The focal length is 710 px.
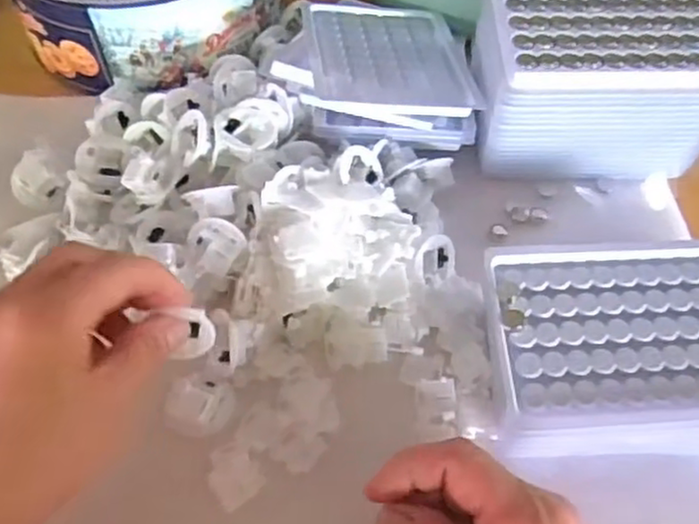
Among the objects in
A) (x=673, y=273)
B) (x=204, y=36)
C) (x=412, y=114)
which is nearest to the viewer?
(x=673, y=273)

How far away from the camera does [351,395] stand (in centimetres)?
35.6

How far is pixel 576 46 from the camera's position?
0.371 m

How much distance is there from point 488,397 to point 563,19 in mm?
211

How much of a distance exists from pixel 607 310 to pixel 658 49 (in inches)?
5.77

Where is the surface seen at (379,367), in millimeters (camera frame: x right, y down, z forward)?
(16, 54, 365)

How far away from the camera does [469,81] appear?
0.427m

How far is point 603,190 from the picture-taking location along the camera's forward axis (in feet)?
1.407

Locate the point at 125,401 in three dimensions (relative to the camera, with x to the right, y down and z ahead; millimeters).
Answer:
(-89, 56, 295)

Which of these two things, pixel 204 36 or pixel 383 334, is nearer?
pixel 383 334

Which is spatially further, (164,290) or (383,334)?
(383,334)

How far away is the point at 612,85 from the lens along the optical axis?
369mm

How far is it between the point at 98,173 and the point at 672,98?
33.2 centimetres

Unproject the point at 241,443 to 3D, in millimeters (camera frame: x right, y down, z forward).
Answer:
(-51, 86, 347)

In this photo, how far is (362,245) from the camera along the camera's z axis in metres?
0.376

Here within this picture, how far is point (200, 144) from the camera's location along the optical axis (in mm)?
399

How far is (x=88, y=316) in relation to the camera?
0.917ft

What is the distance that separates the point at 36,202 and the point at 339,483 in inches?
9.56

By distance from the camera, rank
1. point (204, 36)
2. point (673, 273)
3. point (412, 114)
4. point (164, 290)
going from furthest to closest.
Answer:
point (204, 36) → point (412, 114) → point (673, 273) → point (164, 290)

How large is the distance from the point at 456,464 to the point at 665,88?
9.39 inches

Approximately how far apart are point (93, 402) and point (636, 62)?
308 millimetres

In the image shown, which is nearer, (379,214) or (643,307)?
(643,307)

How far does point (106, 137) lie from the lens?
43.8cm
